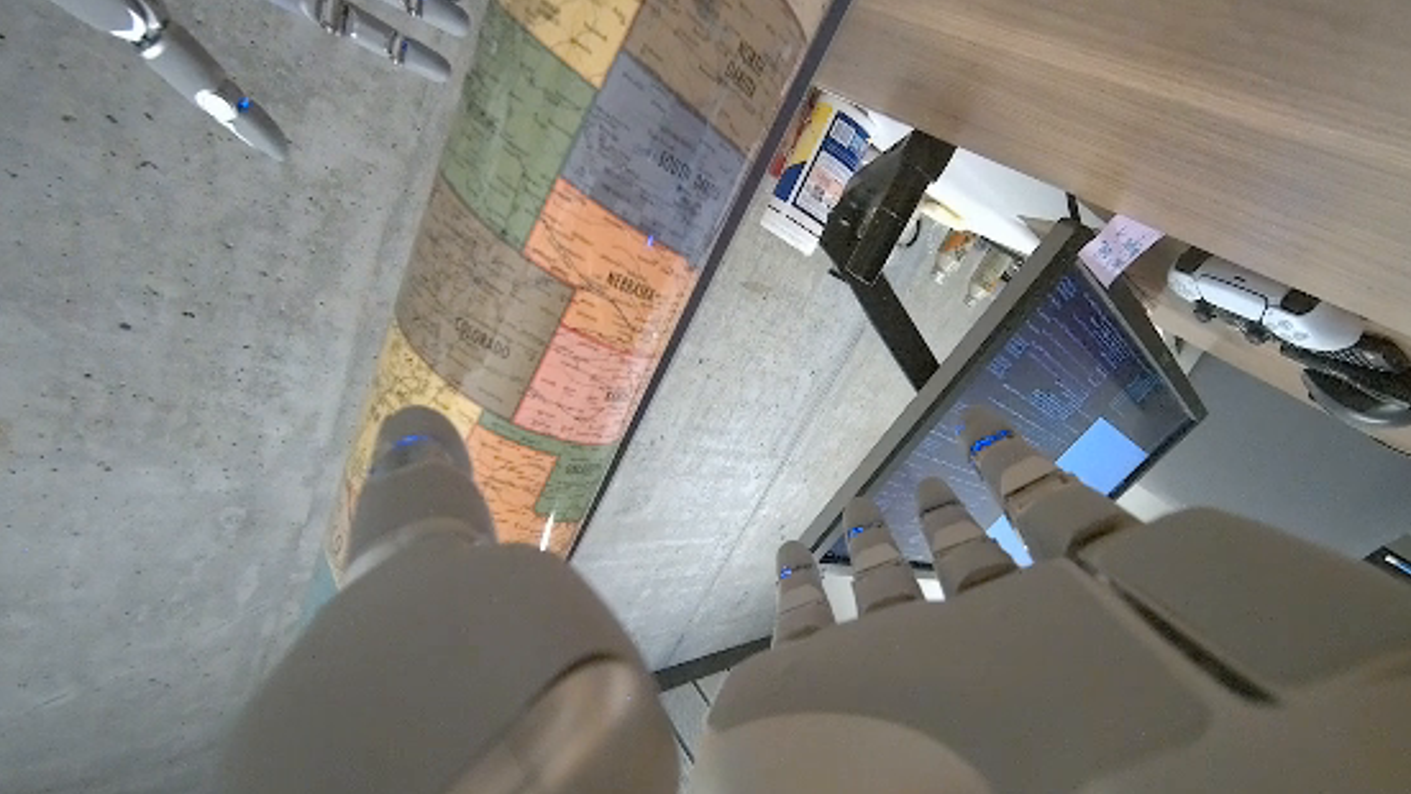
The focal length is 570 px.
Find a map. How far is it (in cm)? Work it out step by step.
Position in the image: (480, 300)
Edge pixels: (413, 254), (539, 359)
Size in pixels = sqrt((539 - 413)^2 + (359 - 254)^2) = 164 px
True size: about 6.5 cm
Distance from the camera = focal length * true size / size in pixels = 570 * 6.5 / 164 = 22.6 cm
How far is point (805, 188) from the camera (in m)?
0.93
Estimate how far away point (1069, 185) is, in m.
0.41
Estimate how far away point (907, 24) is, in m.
0.33
